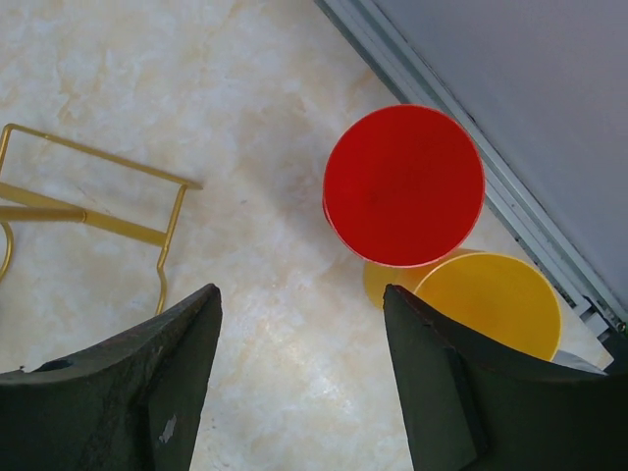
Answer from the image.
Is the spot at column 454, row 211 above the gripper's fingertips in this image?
yes
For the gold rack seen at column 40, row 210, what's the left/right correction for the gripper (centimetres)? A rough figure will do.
18 centimeters to the left
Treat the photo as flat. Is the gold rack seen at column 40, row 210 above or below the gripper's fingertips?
above
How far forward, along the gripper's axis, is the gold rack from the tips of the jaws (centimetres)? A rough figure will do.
10 centimeters
